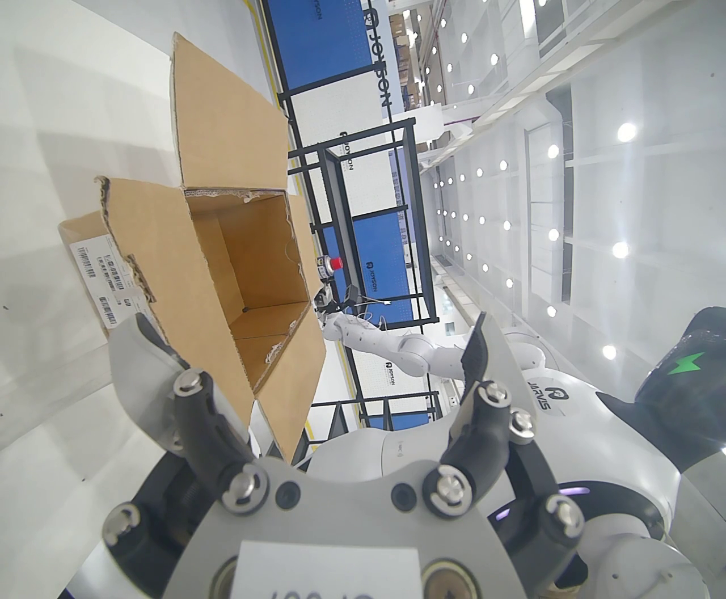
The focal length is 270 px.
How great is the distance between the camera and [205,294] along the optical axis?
0.230 m

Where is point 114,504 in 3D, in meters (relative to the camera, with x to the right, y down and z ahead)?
(-0.261, 0.224, 0.279)

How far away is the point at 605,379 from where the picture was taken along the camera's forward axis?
4.060m

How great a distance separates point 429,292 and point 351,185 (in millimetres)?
2368

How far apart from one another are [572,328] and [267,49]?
5.708 metres

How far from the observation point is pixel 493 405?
76 millimetres

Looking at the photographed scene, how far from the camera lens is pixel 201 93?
0.232m

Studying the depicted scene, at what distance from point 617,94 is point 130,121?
17.747 ft

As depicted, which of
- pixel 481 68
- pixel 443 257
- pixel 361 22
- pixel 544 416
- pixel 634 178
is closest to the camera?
pixel 544 416

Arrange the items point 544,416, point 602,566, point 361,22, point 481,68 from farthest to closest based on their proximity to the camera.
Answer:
point 481,68
point 361,22
point 544,416
point 602,566

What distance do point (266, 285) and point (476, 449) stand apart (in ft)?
1.823

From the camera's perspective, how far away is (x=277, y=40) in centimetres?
269.0

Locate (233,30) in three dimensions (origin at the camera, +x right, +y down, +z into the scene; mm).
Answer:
(-935, -2269, 2080)

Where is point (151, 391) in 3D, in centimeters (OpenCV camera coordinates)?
(-6.0, 2.7, 8.1)

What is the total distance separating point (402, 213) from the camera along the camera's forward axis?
317.5 cm

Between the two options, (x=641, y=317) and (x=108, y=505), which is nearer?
(x=108, y=505)

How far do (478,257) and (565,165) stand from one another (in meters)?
2.324

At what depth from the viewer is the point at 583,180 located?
3953 mm

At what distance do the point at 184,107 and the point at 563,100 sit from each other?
589.8 cm

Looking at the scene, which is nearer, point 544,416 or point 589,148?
point 544,416

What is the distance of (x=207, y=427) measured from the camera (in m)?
0.072

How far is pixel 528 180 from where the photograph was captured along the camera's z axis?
4536mm
